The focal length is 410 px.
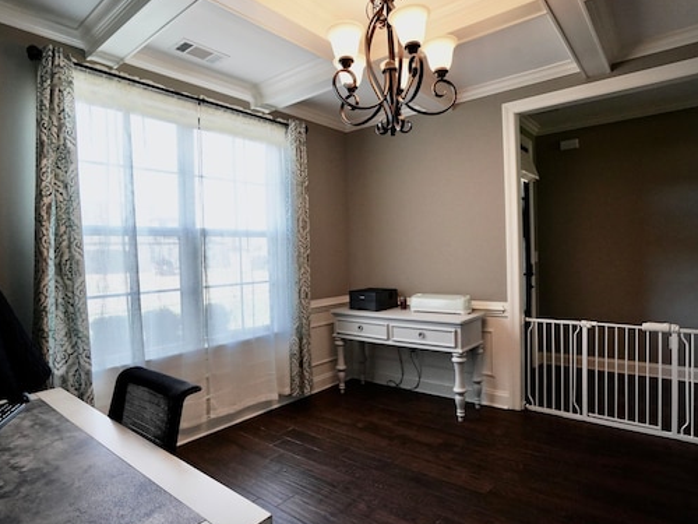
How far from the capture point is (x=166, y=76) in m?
2.74

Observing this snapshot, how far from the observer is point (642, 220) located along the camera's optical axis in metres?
4.05

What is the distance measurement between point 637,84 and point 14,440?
12.0ft

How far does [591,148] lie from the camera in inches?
169

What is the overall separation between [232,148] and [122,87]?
0.79 metres

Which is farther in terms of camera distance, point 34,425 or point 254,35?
point 254,35

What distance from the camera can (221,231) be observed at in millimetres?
2962

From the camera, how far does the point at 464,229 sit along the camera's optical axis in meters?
3.44

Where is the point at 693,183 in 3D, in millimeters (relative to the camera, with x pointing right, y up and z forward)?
(3205, 729, 3789)

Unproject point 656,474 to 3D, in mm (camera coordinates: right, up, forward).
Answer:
(1688, -1162, 2255)

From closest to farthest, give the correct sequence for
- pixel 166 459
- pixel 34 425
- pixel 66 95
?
pixel 166 459 → pixel 34 425 → pixel 66 95

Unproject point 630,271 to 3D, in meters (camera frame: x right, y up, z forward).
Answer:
(2.84, -0.10, 4.13)

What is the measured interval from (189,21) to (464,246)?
2.50m

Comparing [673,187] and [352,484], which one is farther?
[673,187]

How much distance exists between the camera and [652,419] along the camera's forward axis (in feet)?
9.81

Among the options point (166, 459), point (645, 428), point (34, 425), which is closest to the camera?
point (166, 459)

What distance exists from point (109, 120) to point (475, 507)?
288 cm

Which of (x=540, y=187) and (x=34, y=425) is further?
(x=540, y=187)

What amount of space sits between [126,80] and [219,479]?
2383 mm

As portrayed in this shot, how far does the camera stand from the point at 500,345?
3269mm

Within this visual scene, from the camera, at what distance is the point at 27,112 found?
2165 mm

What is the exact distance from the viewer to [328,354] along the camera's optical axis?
3917 millimetres

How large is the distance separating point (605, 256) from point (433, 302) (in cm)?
225
